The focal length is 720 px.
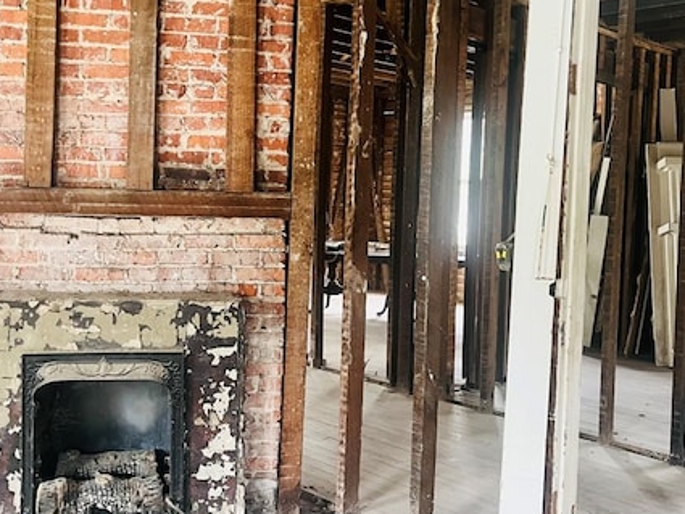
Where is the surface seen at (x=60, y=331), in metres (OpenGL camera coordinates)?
(-1.06, -0.28, -2.69)

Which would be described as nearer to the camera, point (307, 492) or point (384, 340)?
point (307, 492)

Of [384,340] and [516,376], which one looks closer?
[516,376]

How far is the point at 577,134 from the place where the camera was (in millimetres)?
2344

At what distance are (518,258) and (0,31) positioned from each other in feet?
6.90

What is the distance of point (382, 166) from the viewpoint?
10.7 m

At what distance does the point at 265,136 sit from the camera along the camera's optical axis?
9.68 ft

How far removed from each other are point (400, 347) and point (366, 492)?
6.29ft

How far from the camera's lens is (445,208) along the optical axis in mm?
2919

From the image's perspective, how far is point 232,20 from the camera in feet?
9.34

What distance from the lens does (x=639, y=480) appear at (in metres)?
3.73

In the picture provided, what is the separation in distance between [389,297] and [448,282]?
7.80ft

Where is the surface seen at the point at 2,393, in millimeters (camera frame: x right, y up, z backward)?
(-1277, -514, -2686)

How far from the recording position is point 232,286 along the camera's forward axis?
294cm

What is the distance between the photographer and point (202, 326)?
9.17 ft

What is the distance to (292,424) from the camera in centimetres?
303

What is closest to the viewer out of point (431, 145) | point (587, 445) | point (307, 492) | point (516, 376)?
point (516, 376)

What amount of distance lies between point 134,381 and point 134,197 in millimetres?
737

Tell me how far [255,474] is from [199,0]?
195cm

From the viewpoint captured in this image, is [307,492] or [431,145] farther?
[307,492]

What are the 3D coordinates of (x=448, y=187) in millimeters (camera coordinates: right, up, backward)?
(432, 284, -2961)

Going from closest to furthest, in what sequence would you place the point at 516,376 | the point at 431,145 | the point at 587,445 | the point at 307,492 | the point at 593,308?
the point at 516,376 < the point at 431,145 < the point at 307,492 < the point at 587,445 < the point at 593,308

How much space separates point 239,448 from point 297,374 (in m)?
0.38
